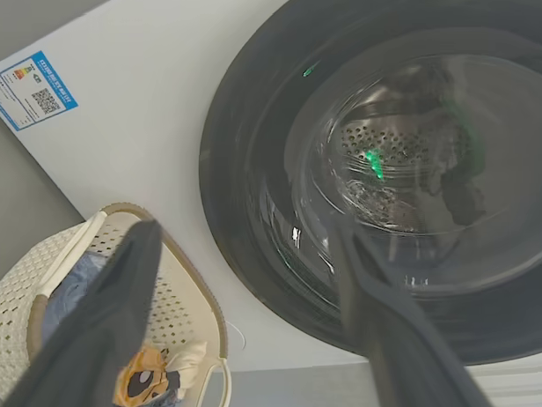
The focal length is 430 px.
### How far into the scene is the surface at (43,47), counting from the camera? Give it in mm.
416 mm.

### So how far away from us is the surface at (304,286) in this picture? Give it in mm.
533 mm.

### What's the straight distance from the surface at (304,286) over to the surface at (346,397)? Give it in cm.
93.7 cm.

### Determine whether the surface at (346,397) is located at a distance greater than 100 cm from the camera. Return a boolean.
True

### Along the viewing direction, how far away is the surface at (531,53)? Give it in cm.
35.8 cm.

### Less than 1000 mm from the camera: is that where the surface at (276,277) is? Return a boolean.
True

